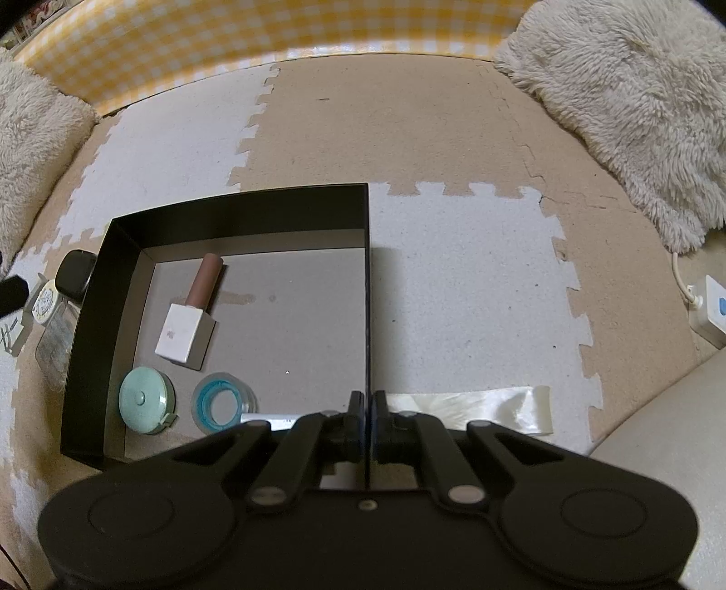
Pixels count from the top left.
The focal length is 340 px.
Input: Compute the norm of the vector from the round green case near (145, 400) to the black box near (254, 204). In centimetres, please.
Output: 15.9 centimetres
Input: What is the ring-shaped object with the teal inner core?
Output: It is a roll of clear tape.
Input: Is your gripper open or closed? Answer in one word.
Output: Closed
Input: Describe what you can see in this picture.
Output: Your black gripper is above an open black box holding a few small objects, on a floor of beige and white interlocking foam mats with fluffy cushions nearby.
